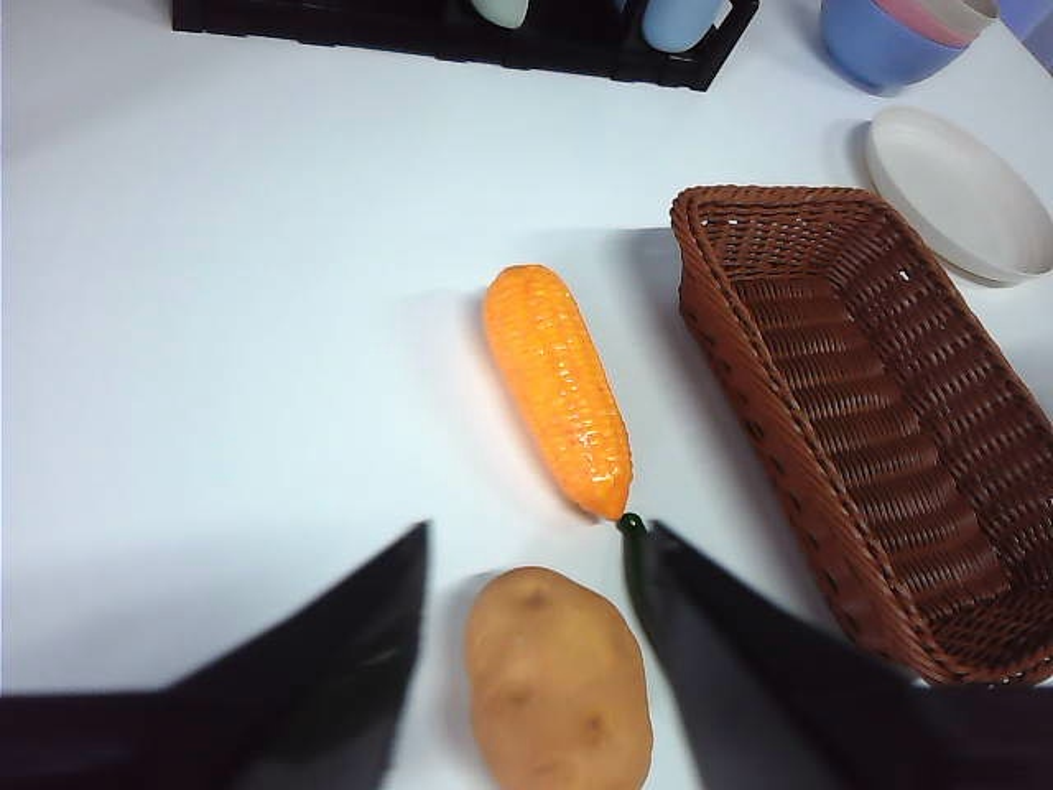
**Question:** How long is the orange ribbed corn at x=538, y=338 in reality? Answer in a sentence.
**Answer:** I'd put the orange ribbed corn at x=538, y=338 at 132 mm.

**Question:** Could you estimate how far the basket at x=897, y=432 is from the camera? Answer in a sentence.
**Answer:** That's 447 mm.

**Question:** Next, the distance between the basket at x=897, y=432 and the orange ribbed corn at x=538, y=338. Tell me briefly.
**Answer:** Roughly 240 mm in a straight line.

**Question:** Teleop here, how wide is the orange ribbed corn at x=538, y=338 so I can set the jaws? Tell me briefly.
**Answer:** roughly 42 mm

